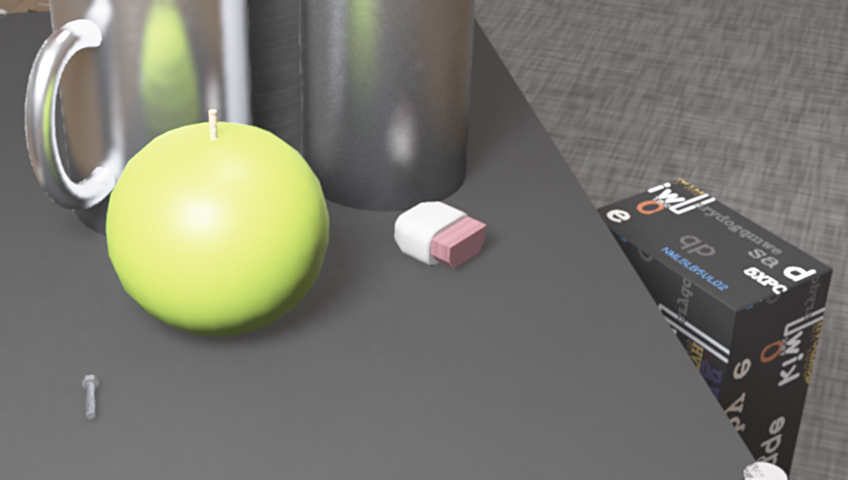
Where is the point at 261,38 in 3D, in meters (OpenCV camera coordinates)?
(-0.069, -0.085, 0.611)

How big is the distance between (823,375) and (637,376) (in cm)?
39.2

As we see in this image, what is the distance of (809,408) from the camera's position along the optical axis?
0.829 meters

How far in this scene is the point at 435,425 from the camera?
475 millimetres

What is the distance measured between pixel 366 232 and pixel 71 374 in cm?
13.8

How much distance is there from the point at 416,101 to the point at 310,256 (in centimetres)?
10.3

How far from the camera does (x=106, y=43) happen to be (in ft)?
1.713

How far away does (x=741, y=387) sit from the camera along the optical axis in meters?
0.640

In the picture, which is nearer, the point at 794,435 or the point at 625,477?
the point at 625,477

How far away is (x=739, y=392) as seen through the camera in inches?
25.22

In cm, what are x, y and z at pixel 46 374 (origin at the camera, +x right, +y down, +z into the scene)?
(-12.9, 4.6, 49.2)

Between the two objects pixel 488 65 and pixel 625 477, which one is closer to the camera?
pixel 625 477

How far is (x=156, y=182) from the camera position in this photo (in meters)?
0.477

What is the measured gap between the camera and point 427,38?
556mm

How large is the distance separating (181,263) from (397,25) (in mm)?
136

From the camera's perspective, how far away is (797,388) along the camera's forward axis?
670mm

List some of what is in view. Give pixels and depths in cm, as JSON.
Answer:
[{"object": "mug", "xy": [130, 87], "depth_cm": 53.0}]

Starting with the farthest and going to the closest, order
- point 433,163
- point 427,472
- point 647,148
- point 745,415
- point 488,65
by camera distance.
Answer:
point 647,148
point 488,65
point 745,415
point 433,163
point 427,472
